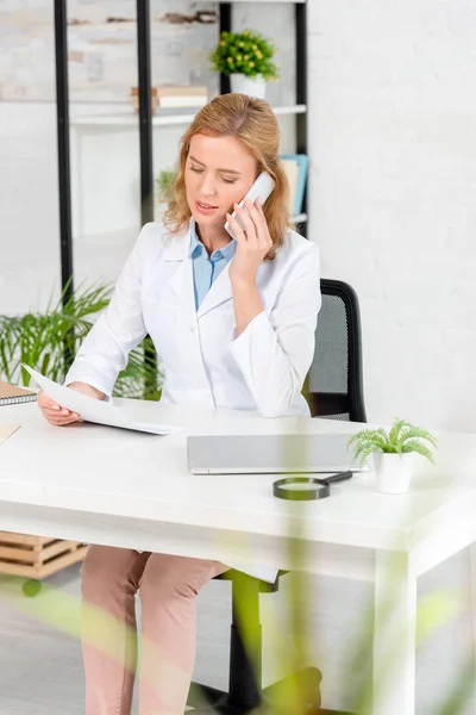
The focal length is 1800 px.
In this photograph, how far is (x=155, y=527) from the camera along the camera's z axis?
90.0 inches

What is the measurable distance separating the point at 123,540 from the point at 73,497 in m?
0.09

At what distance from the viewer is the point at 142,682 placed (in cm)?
258

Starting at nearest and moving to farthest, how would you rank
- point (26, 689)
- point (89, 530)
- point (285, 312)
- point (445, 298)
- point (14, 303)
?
point (89, 530) → point (285, 312) → point (26, 689) → point (14, 303) → point (445, 298)

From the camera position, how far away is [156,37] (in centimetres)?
564

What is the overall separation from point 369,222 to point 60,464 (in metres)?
3.66

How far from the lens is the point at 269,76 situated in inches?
230

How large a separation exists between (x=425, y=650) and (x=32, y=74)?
455cm

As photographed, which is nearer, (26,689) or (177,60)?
(26,689)

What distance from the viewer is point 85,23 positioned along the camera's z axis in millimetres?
5229

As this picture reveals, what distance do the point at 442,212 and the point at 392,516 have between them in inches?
155

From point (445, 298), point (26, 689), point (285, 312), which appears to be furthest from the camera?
point (445, 298)

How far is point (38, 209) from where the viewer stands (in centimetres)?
518

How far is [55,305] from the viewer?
5263 mm

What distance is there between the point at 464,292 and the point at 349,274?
455 millimetres

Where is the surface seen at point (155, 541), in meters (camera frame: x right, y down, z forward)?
(-0.11, 0.23, 2.29)

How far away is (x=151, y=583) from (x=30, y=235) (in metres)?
2.66

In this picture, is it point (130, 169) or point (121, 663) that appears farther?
point (130, 169)

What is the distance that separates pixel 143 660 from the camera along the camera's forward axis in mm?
2696

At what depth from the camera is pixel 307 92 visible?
20.1 feet

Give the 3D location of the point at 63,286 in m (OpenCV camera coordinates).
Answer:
(-0.51, -0.21, 5.26)

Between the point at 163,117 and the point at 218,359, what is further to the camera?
the point at 163,117

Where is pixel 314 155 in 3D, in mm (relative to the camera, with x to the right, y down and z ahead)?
(263, -692, 6166)
